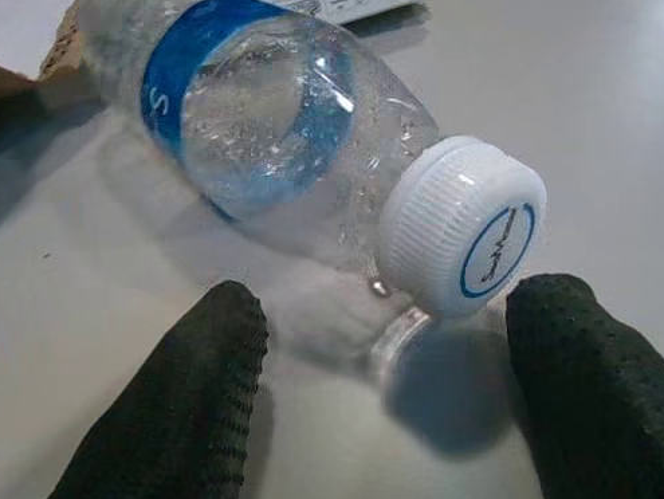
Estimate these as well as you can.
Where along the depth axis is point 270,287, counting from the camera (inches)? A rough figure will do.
Looks like 5 in.
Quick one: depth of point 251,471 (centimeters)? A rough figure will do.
Somewhere near 9 cm.
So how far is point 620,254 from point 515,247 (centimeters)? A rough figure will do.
~4 cm
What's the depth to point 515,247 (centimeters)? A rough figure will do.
The camera is 9 cm from point 515,247.
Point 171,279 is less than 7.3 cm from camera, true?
no
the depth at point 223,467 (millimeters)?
Roughly 80 mm from the viewpoint.
